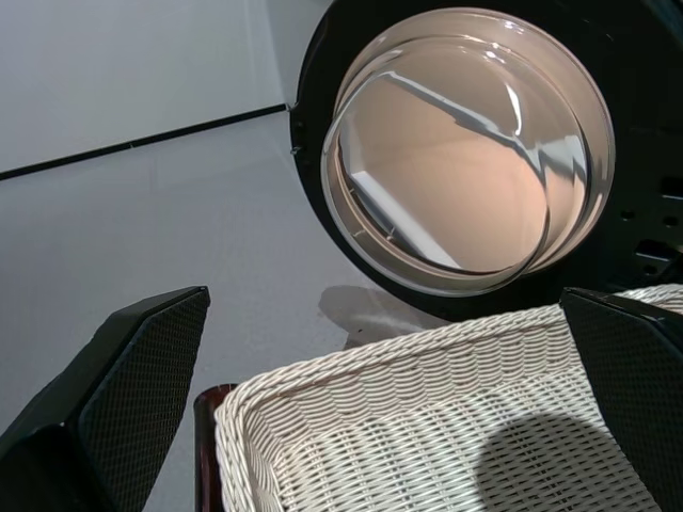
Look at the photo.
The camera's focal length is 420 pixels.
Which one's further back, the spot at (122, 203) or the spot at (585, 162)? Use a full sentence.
Of the spot at (122, 203) and the spot at (585, 162), the one with the larger depth is the spot at (122, 203).
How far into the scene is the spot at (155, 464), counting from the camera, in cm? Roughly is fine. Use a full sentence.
The range from the camera to the spot at (155, 464) is 8 cm.
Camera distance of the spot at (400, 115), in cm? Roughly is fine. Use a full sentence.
The depth of the spot at (400, 115) is 39 cm.
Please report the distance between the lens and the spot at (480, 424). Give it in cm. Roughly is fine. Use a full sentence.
The z-distance from the camera to the spot at (480, 424) is 32 cm.
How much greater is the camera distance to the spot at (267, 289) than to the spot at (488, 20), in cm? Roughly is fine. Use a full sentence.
Subtracting the depth of the spot at (488, 20) from that of the spot at (267, 289) gives 60 cm.
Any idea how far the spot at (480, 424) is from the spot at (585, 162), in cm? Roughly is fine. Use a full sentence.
The vector from the spot at (480, 424) to the spot at (585, 162) has a length of 23 cm.
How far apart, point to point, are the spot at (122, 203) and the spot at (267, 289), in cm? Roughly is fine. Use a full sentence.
Measured point to point, the spot at (122, 203) and the spot at (267, 289) are 69 cm apart.
